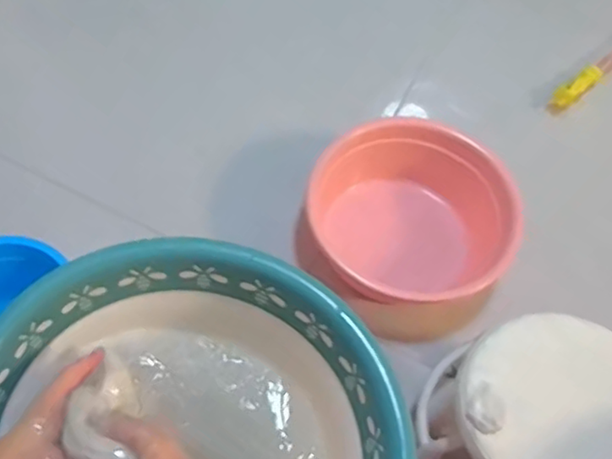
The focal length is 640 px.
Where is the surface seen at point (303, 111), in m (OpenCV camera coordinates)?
(-0.011, -0.222, 1.283)

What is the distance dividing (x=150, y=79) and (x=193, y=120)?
111mm

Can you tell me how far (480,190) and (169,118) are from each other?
59.8 cm

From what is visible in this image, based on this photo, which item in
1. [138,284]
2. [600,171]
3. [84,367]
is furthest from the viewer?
[600,171]

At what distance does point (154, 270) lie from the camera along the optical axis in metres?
0.576

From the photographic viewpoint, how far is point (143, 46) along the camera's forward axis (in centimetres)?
121.7

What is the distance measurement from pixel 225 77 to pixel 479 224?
0.592m

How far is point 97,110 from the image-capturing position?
1.188 metres

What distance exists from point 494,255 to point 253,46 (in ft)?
2.134

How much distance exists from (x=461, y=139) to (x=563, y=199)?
0.960 metres

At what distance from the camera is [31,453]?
43.8cm

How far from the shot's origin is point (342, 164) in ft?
3.293

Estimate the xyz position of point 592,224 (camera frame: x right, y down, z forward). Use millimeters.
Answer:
(703, 0, 1735)

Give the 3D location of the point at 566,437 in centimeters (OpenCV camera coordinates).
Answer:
(28.2, 23.1, 72.2)

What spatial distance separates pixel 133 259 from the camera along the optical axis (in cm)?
56.2

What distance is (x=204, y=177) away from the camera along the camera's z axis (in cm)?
122.9

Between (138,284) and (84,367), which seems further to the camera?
(138,284)

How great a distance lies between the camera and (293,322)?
58.7 centimetres

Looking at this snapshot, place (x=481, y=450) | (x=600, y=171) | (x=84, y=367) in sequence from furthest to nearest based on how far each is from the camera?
(x=600, y=171), (x=481, y=450), (x=84, y=367)

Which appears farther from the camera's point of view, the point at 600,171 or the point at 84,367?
the point at 600,171

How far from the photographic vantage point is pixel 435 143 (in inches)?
37.67

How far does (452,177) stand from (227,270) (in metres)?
0.462
